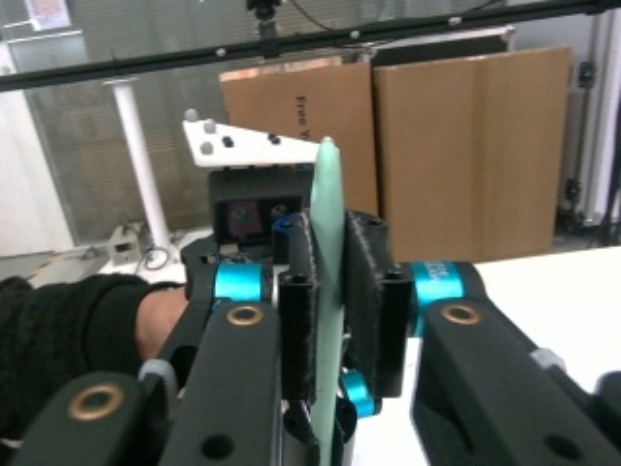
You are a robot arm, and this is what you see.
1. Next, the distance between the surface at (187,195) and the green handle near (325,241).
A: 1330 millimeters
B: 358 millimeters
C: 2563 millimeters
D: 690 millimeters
C
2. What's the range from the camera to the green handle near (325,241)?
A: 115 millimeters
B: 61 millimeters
A
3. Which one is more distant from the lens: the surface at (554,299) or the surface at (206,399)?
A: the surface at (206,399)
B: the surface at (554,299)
B
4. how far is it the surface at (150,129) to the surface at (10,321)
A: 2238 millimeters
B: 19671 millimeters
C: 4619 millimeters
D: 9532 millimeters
A
